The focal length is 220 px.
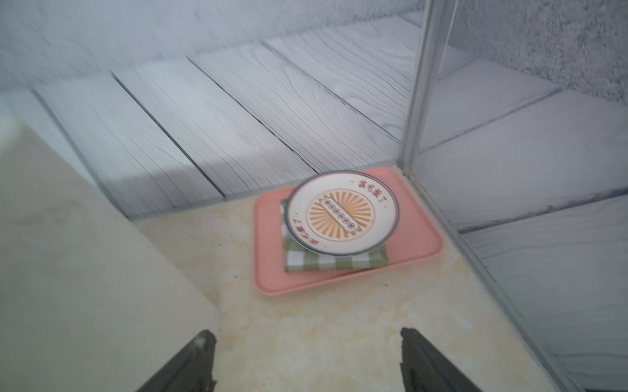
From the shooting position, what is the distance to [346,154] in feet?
1.60

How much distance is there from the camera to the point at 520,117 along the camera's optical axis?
0.29 meters

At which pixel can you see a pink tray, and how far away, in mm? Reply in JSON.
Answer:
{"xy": [417, 217], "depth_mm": 382}

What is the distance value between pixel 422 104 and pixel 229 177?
1.377ft

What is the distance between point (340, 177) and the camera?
43.3 centimetres

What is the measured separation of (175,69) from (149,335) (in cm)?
38.2

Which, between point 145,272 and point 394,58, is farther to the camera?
point 394,58

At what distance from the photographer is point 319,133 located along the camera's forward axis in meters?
0.45

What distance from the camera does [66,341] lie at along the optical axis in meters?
0.13

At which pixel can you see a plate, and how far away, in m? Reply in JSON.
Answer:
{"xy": [341, 212], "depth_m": 0.382}

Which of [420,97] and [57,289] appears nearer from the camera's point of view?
[57,289]

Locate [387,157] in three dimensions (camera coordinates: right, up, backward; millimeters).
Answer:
(178, 99, -507)

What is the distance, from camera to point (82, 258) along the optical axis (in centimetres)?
14.6

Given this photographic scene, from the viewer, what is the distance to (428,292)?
0.30 meters

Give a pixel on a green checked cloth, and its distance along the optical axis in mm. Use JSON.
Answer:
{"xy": [326, 262], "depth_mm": 322}

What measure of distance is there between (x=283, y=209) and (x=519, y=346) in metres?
0.36

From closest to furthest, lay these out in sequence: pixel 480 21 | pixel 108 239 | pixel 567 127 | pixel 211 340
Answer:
pixel 211 340 < pixel 108 239 < pixel 567 127 < pixel 480 21

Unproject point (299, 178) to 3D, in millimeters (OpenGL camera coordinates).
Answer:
(-23, 55, -507)

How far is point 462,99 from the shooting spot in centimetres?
36.1
